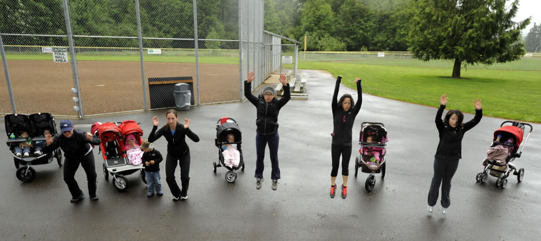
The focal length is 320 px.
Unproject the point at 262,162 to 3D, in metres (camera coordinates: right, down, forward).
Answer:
(-0.15, 0.82, 6.20)

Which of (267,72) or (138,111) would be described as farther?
(267,72)

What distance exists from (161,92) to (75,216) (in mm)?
8567

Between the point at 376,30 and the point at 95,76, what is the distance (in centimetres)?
6180

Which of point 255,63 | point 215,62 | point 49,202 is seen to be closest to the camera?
point 49,202

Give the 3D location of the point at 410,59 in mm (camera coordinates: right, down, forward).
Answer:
(23629, -10378, 54219)

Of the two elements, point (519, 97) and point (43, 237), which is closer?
point (43, 237)

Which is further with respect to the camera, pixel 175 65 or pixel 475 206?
pixel 175 65

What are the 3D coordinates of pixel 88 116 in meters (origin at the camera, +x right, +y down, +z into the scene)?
(-6.73, -0.13, 11.84)

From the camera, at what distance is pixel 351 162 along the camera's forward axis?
775 cm

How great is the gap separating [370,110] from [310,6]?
71601 millimetres

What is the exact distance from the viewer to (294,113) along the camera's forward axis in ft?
43.1

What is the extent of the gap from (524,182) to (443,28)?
26.5 metres

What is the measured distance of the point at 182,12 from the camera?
12.9m

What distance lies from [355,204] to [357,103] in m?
1.81

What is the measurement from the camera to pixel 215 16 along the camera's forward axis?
45.9 feet

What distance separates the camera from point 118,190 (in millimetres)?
6098

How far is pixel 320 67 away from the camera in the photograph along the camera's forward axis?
40562 mm

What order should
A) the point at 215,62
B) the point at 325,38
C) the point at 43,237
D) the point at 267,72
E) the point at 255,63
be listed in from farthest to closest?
the point at 325,38 > the point at 215,62 > the point at 267,72 > the point at 255,63 > the point at 43,237

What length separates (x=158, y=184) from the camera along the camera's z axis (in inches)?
229

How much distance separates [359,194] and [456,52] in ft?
89.8

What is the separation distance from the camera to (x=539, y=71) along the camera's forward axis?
40.5m

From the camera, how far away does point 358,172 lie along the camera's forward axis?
7.16 m
